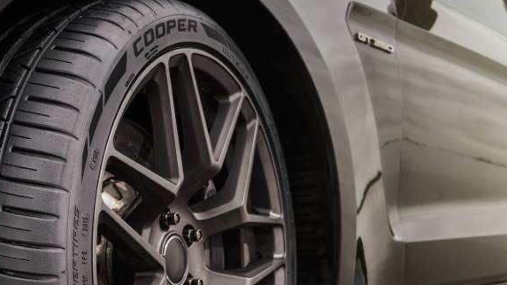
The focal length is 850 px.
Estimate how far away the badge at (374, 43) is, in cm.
157.5
